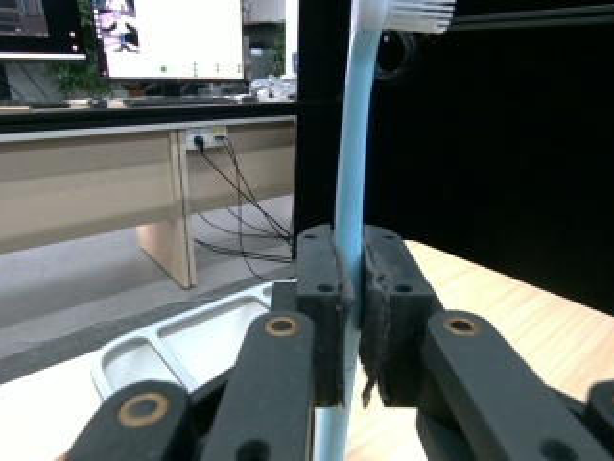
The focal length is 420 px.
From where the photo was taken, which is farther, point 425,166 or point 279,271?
point 279,271

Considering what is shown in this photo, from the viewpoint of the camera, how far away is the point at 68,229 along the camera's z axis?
1.410 m

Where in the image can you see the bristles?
[405, 10]

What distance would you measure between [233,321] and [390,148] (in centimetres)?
121.5

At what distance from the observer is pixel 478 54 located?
112.2 cm

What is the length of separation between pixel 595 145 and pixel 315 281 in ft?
3.665

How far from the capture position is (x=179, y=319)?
0.871 feet

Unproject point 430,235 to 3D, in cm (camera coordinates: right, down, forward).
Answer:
(40.8, 1.6, 137.0)

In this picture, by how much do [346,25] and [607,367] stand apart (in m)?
1.257

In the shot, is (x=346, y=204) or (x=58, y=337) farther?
(x=58, y=337)

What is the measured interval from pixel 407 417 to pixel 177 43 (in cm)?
178.9

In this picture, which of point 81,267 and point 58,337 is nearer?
point 58,337

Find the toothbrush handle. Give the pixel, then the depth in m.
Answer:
[348, 173], 0.094 m

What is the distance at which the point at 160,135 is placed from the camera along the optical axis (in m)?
1.503

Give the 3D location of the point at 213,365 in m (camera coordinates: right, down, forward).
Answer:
(-0.062, 0.090, 0.277)

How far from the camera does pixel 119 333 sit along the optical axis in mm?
1506

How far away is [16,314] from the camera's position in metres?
1.603

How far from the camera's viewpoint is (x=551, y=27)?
98.0cm

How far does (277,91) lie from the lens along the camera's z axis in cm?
197.8
